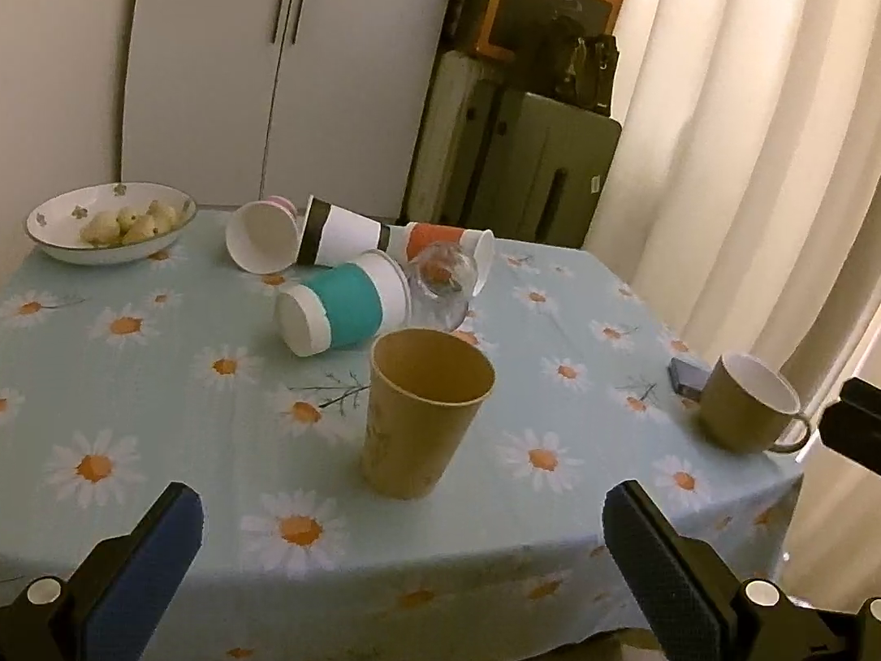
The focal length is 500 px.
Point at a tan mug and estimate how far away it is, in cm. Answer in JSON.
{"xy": [746, 402], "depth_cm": 37.2}
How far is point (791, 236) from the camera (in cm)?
77.8
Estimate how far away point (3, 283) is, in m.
0.378
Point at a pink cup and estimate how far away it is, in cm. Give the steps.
Pixel: (262, 232)
Endpoints: (257, 201), (269, 274)
Apparent size = sqrt((269 - 257)**2 + (274 - 201)**2) = 74 px
Real size ~ 7.4 cm
Distance from the camera = focal length * real size / apparent size = 500 * 7.4 / 74 = 50.0 cm
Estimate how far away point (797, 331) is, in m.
0.753
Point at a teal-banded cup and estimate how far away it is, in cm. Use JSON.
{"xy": [342, 307], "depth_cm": 37.7}
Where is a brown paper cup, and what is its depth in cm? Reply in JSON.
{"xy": [421, 411], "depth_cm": 25.1}
